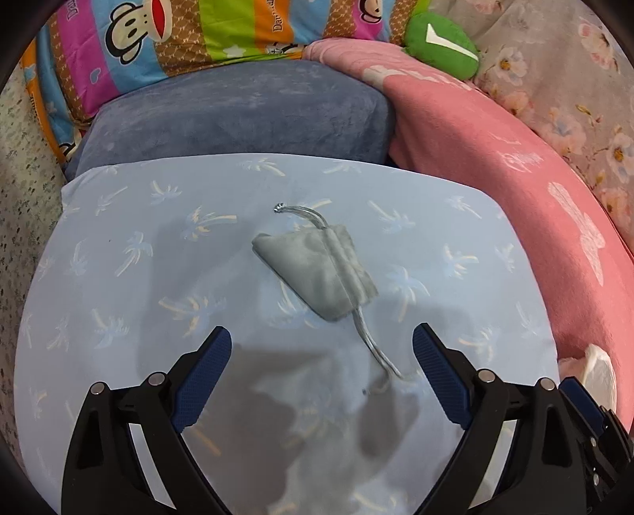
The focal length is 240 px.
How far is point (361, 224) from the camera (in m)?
0.229
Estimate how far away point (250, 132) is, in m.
0.376
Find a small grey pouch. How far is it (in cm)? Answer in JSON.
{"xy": [316, 260], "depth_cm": 18.0}
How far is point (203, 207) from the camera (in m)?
0.216
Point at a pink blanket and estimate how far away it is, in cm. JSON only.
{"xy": [452, 133], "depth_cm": 37.8}
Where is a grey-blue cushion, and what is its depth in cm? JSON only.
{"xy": [304, 108], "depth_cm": 41.2}
